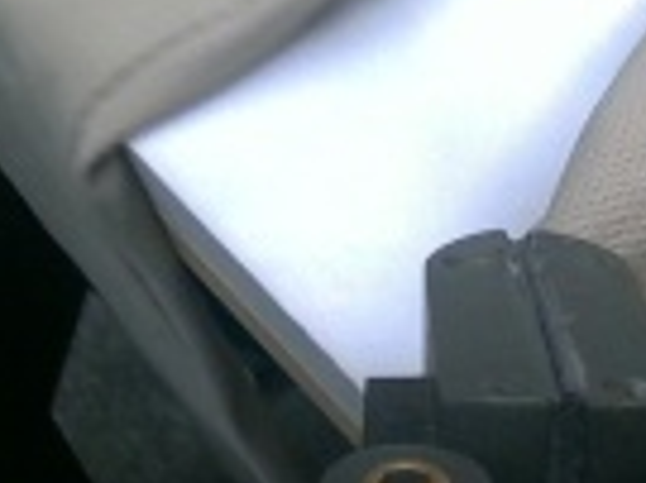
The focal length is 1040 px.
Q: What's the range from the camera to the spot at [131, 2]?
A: 15.6 centimetres
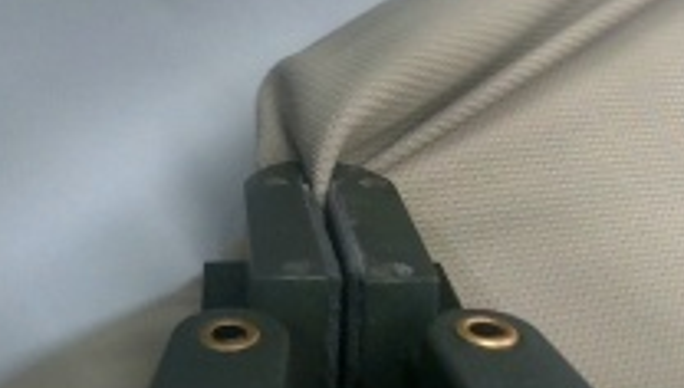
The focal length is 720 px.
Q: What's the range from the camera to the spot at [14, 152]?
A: 14.3 centimetres
